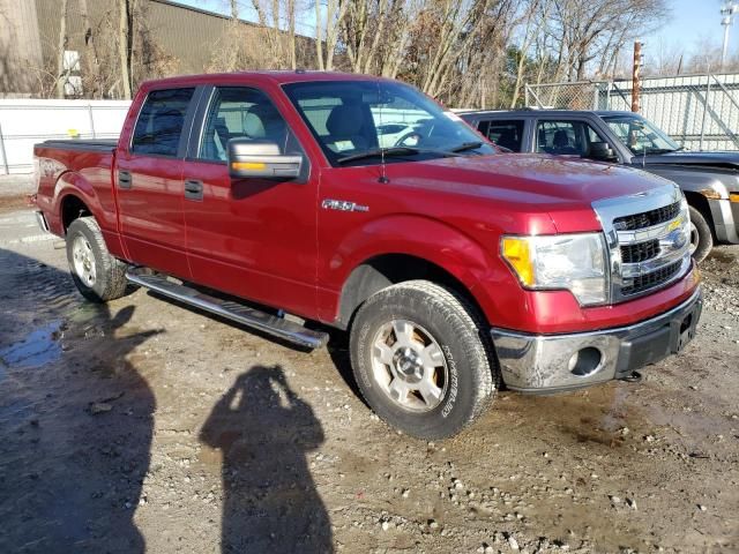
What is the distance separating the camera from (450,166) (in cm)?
362

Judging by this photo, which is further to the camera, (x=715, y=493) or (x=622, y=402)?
(x=622, y=402)

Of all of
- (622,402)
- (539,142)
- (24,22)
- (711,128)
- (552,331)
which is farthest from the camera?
(24,22)

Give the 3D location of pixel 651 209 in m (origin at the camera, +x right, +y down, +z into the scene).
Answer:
(1.45, -0.35, 3.29)

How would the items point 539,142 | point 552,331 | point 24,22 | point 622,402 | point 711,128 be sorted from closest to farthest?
point 552,331 < point 622,402 < point 539,142 < point 711,128 < point 24,22

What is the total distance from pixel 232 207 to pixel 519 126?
187 inches

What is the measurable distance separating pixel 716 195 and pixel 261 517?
6080 millimetres

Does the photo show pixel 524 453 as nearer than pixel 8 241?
Yes

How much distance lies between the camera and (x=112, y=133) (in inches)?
776

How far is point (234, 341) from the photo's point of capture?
5090mm

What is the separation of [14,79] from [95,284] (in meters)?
25.0

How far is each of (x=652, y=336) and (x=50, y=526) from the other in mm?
2973

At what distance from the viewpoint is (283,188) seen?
12.7 feet

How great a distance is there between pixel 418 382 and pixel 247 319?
142 cm

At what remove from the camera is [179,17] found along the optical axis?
1331 inches

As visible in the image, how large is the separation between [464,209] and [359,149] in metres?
1.06

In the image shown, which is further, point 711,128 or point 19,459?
point 711,128

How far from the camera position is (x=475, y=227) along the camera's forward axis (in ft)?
10.0

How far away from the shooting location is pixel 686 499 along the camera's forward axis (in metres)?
3.02

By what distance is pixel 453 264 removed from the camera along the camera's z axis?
124 inches

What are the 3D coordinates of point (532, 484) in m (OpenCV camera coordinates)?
(0.81, 1.03, 3.18)

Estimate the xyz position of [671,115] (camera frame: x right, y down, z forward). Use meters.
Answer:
(7.86, -4.19, 16.62)

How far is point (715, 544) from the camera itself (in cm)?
271
